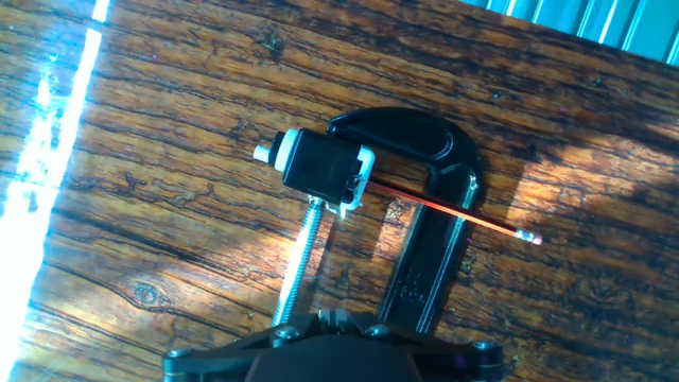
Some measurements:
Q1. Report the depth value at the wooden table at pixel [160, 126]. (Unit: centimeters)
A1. 41.3 cm.

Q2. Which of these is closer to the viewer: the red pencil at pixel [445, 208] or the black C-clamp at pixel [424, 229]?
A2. The red pencil.

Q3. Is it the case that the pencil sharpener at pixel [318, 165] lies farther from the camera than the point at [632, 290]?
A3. Nope.

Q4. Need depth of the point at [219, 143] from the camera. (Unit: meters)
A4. 0.413 m.

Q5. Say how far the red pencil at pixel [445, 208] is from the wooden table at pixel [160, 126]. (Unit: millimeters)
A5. 248 mm.

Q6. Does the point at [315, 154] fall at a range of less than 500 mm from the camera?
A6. Yep.

